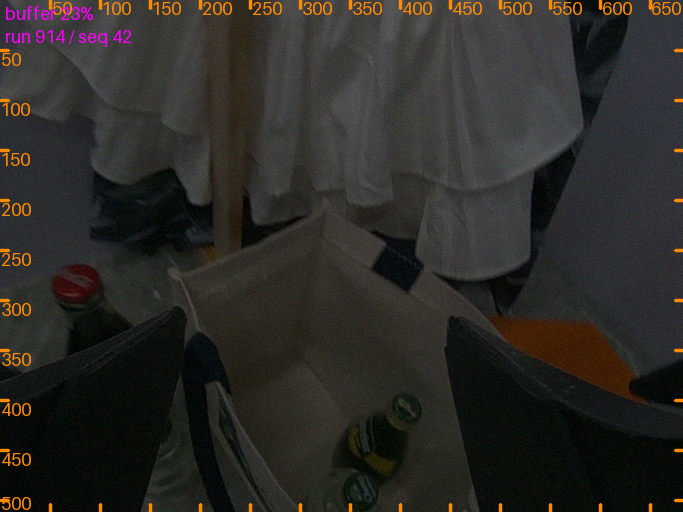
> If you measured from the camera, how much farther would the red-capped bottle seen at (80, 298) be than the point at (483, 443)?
approximately 16.2 cm
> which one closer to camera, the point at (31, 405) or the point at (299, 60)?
the point at (31, 405)
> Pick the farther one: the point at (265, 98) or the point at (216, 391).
the point at (265, 98)
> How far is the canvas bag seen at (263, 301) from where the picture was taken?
approximately 42.5 cm
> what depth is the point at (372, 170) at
approximately 38.5 cm
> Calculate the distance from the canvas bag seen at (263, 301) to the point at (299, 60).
approximately 21.0 cm
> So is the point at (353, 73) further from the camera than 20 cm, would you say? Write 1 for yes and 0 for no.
1
